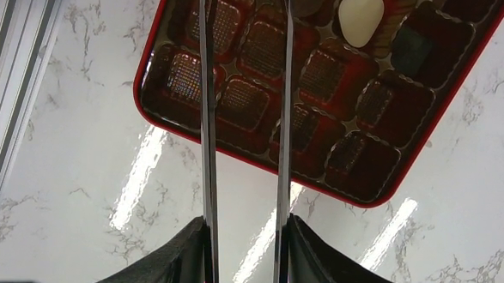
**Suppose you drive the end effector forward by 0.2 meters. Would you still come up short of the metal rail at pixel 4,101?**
no

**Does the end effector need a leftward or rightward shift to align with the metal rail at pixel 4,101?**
left

